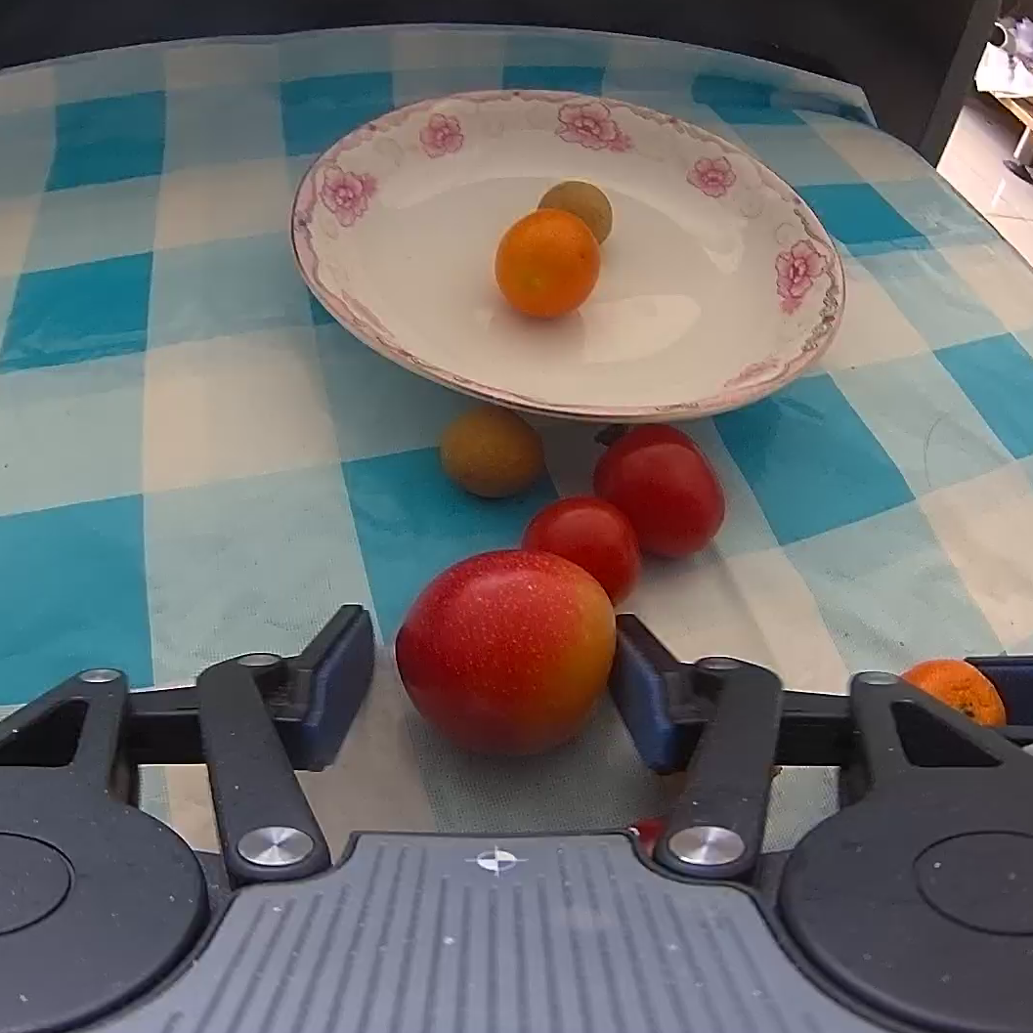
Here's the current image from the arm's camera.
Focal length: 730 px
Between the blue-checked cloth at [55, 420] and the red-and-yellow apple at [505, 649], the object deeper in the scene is the blue-checked cloth.
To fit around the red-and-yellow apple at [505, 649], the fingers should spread 4.0 cm.
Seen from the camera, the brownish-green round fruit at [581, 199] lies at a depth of 24.0 cm.
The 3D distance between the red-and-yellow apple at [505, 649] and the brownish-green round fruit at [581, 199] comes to 17.1 cm.
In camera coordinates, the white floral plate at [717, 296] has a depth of 24.5 cm.
